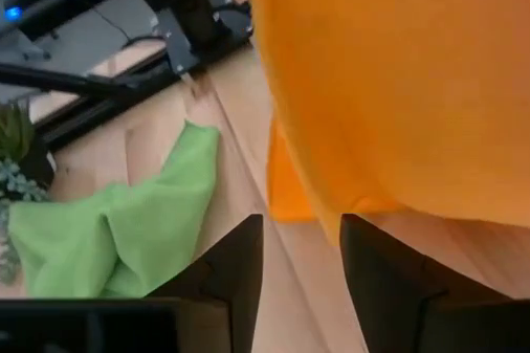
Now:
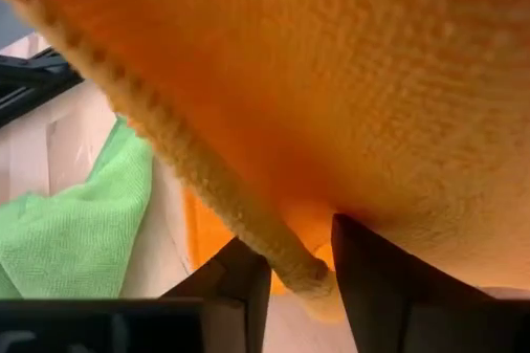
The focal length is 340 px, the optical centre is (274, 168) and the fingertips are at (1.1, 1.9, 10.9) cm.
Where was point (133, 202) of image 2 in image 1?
[203, 186]
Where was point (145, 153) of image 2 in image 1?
[209, 150]
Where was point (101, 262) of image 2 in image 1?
[179, 230]
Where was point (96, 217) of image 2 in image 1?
[175, 196]
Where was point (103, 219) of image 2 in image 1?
[180, 197]
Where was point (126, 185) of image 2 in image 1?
[196, 173]
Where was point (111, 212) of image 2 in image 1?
[186, 192]
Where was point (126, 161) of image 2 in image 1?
[195, 156]
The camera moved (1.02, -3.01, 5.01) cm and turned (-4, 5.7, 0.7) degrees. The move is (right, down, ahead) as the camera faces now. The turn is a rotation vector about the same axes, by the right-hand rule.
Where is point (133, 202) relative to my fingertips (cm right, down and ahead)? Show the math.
Match in image 1: (203, 186)
Lens distortion: small
Without the rotation = (203, 186) rotated by (4, -5.7, -0.7) degrees = (167, 163)
Parallax in y = 163 - 202 = -39 px
Pixels from centre = 163 - 168 = -5 px
Depth = (focal length · move down - pixels from centre · move ahead) / parallax = (340 · (-3.01) - (-5) · 5.01) / (-39) = (-1023.4 - (-25.05)) / (-39) = -998.35 / (-39) = 25.6 cm
Right of the camera = (x - centre x) · depth / focal length = (133 - 274) · 25.6 / 340 = -10.6 cm
Down from the camera = (y - centre y) · depth / focal length = (202 - 168) · 25.6 / 340 = 2.6 cm
From the fingertips = (right, down, depth) - fingertips = (-10.6, 2.6, 25.6) - (1.1, 1.9, 10.9) = (-11.7, 0.7, 14.7) cm
Between the fingers? no
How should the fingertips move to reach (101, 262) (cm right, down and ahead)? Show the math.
Match in image 1: (179, 230)
Lens distortion: small
Without the rotation = (179, 230) rotated by (4, -5.7, -0.7) degrees = (143, 209)
Parallax in y = 209 - 262 = -53 px
Pixels from centre = 209 - 168 = 41 px
Depth = (focal length · move down - pixels from centre · move ahead) / parallax = (340 · (-3.01) - 41 · 5.01) / (-53) = (-1023.4 - 205.41) / (-53) = -1228.81 / (-53) = 23.2 cm
Right of the camera = (x - centre x) · depth / focal length = (101 - 274) · 23.2 / 340 = -11.8 cm
Down from the camera = (y - centre y) · depth / focal length = (262 - 168) · 23.2 / 340 = 6.4 cm
From the fingertips = (right, down, depth) - fingertips = (-11.8, 6.4, 23.2) - (1.1, 1.9, 10.9) = (-12.9, 4.5, 12.3) cm
Between the fingers? no
